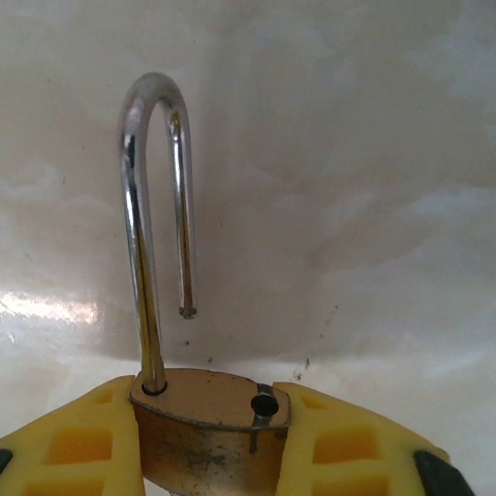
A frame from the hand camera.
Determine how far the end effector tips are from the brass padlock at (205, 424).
The distance from the fingertips to the brass padlock at (205, 424) is 24 mm.
